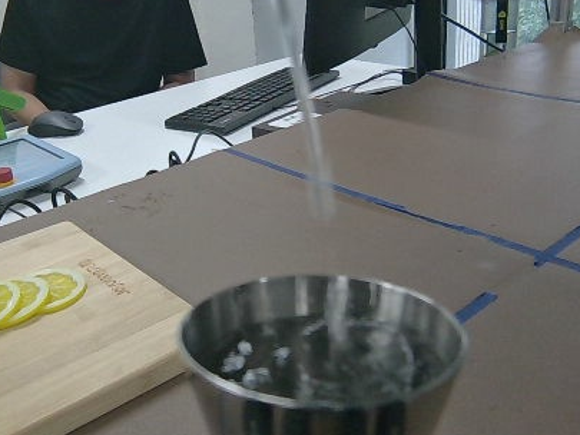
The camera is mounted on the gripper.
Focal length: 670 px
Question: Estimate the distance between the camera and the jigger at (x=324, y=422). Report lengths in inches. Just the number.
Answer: 3.9

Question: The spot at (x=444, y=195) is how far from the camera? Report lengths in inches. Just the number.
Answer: 24.7

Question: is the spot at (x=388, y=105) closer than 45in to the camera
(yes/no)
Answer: yes

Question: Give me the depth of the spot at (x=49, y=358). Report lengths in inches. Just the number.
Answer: 15.8

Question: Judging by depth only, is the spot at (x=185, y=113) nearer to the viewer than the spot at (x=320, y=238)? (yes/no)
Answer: no

